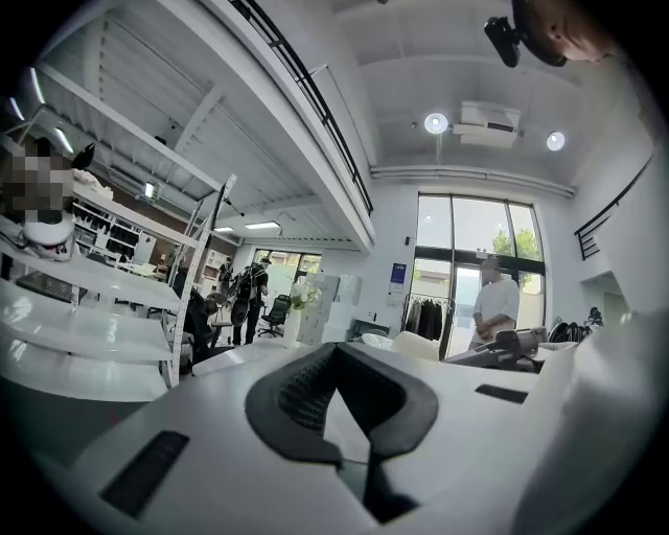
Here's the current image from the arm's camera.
(1) what is the distance from camera to the spot at pixel <213, 272> minus the distance to the spot at pixel <247, 192>
No need to be exact.
Solution: Something like 2.1 meters.
(2) what is the distance from camera to the spot at pixel <312, 240> minus the distance to the spot at pixel <309, 334>
No need to be exact.
Solution: Something like 1.2 meters.
(3) what is the distance from camera to the spot at pixel <433, 149> minus the distance to the spot at pixel <299, 148>
No need to be exact.
Solution: Something like 2.1 meters.
(4) What depth does the camera see the spot at pixel <458, 214> at? No need to be exact.
Solution: Close to 3.4 meters.
(5) So how far is the spot at pixel <309, 334> from the spot at pixel <458, 214>? No need to be exact.
Solution: Looks like 4.8 meters.
